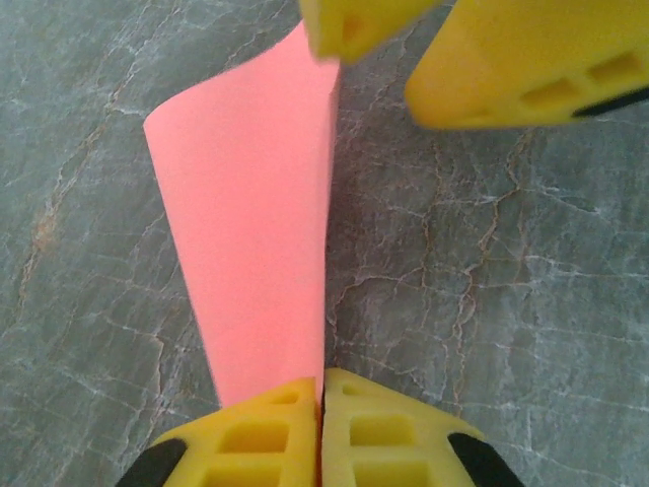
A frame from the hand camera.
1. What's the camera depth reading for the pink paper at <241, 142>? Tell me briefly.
Estimated at 15.5 centimetres.
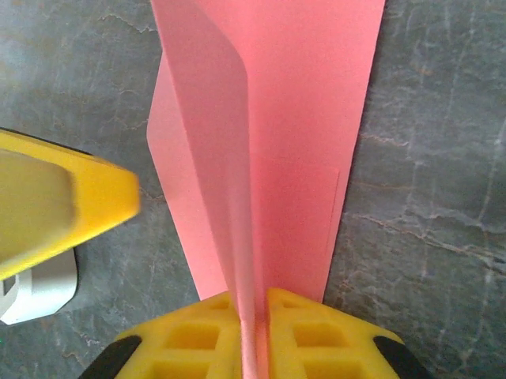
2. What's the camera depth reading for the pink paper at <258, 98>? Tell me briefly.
Estimated at 10.4 centimetres.
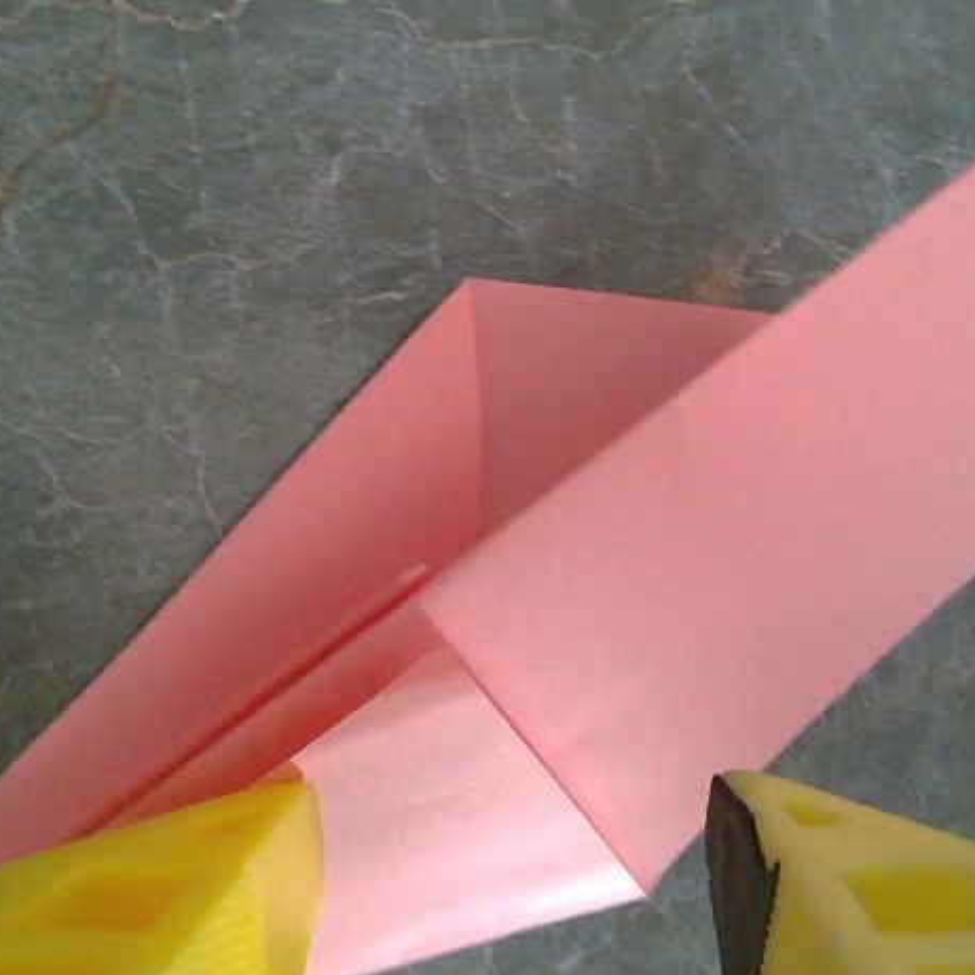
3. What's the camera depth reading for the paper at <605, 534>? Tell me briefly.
Estimated at 10.4 centimetres.
